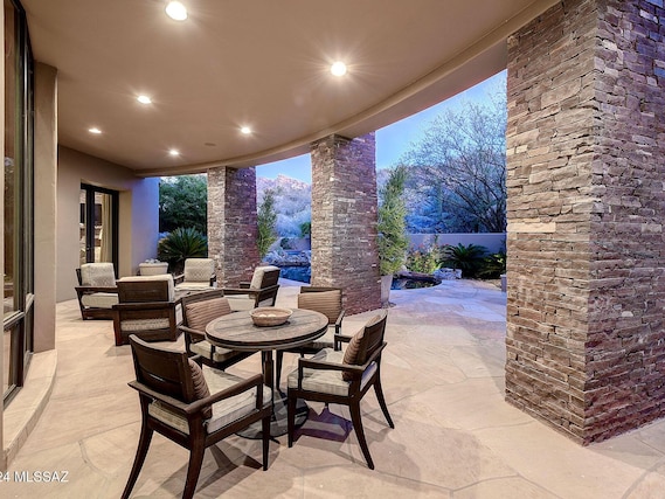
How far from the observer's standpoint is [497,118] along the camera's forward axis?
1362cm

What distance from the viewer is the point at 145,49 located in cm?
302

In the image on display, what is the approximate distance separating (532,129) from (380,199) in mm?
4134

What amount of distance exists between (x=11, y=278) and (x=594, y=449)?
14.5ft

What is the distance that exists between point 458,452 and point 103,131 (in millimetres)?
6796

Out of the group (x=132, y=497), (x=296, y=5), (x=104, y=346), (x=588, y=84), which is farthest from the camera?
(x=104, y=346)

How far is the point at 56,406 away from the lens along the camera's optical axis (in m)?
2.59

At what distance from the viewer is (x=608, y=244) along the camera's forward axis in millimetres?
2009

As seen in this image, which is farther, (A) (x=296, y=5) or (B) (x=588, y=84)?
(A) (x=296, y=5)

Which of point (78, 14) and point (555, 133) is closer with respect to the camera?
point (555, 133)

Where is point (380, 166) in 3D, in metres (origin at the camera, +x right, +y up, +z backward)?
(3.60, 6.16, -23.48)

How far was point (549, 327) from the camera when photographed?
7.17ft

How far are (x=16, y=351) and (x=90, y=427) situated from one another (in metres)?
0.97

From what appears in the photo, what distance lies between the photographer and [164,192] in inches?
516

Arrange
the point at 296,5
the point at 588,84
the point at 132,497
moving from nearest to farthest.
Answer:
the point at 132,497 → the point at 588,84 → the point at 296,5

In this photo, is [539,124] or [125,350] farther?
[125,350]

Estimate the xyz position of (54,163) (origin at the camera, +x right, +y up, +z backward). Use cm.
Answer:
(-288, 90, -338)

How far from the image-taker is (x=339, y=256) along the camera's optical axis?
512 cm

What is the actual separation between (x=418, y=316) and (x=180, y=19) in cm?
478

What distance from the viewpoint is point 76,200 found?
6.77 meters

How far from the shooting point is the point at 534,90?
229cm

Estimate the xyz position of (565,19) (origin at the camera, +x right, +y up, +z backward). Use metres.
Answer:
(1.58, 1.56, -2.11)

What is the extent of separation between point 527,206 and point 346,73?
233cm
